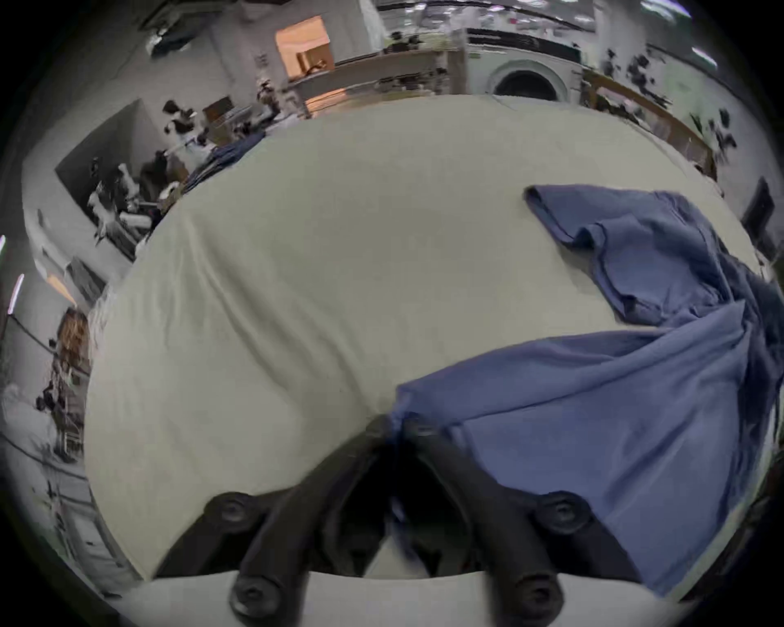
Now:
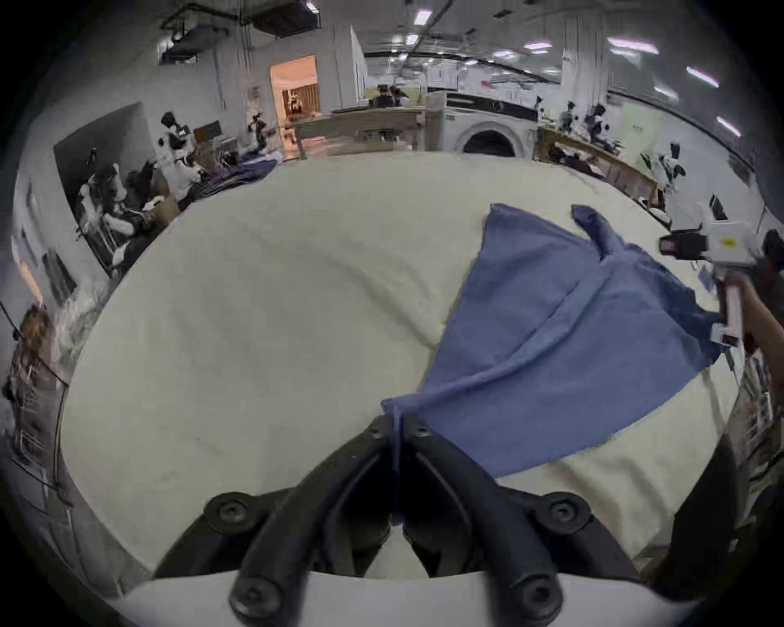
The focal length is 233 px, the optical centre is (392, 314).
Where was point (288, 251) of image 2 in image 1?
[213, 281]
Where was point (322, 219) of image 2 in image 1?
[261, 221]
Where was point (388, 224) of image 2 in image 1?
[334, 221]
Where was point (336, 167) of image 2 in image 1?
[322, 129]
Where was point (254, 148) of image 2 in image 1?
[267, 116]
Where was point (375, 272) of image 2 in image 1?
[282, 331]
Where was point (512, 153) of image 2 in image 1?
[554, 96]
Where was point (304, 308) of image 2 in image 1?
[206, 384]
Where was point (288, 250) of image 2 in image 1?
[213, 280]
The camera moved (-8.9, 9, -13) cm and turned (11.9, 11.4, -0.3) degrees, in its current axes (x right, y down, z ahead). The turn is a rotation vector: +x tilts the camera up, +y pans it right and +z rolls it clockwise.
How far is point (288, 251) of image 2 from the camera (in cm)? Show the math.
Same point in image 1: (213, 281)
Lens distortion: too large to triangulate
Estimated depth ≈ 29.6 cm
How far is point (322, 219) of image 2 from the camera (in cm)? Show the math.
Same point in image 1: (261, 221)
Lens distortion: too large to triangulate
Estimated depth ≈ 35.1 cm
